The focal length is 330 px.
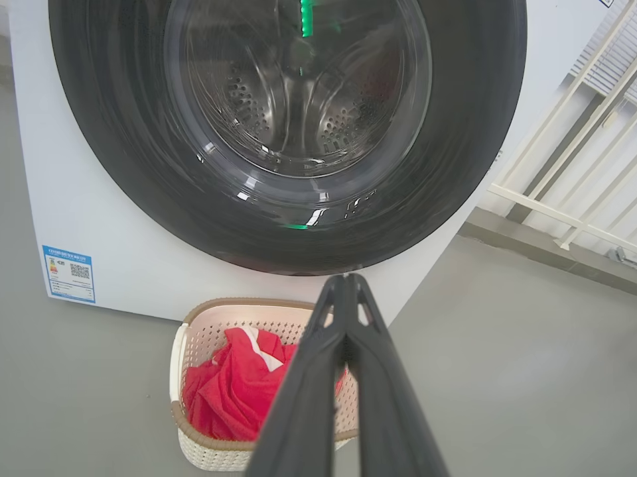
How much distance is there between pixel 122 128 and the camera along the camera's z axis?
35.3cm

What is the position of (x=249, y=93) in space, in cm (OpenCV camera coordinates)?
(-8.6, -18.1, 40.7)

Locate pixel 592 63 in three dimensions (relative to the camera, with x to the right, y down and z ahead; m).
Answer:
(1.074, -0.690, 1.146)

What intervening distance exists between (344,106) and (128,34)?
0.775ft

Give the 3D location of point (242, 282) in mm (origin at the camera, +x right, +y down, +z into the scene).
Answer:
(-120, 71, 531)

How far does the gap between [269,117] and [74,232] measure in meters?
0.312

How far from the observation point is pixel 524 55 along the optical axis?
1.012 ft

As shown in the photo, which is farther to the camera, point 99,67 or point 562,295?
point 562,295

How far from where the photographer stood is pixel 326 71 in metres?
0.379

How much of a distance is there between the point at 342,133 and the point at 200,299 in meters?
0.350

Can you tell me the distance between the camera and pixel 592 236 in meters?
1.678

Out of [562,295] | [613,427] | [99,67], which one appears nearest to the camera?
[99,67]

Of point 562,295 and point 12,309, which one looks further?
point 562,295

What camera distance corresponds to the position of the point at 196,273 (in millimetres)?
517

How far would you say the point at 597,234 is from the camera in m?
1.600

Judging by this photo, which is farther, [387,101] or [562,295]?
[562,295]

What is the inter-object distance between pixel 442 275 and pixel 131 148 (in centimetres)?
94.9

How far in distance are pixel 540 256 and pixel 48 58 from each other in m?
1.824

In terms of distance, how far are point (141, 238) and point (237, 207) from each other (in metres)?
0.158

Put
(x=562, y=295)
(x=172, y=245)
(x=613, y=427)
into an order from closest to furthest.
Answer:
(x=172, y=245)
(x=613, y=427)
(x=562, y=295)

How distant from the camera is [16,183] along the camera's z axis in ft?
2.328

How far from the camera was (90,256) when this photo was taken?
0.491 meters

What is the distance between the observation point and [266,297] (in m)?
0.550
